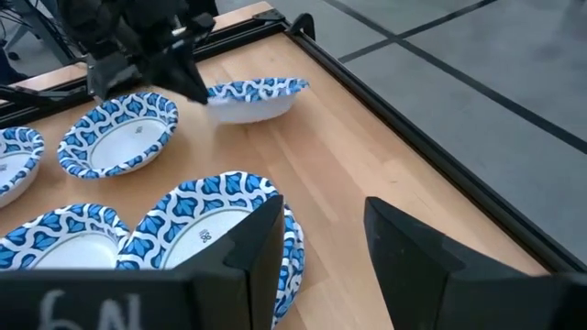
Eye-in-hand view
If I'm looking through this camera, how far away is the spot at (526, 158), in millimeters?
The depth is 1471 millimeters.
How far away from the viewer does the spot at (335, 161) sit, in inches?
16.6 inches or so.
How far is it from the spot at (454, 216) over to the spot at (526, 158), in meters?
Close to 1.505 meters.
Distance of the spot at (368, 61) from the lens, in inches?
About 85.2 inches.
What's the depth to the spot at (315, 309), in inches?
Roughly 11.8 inches.
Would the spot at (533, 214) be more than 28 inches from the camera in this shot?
yes
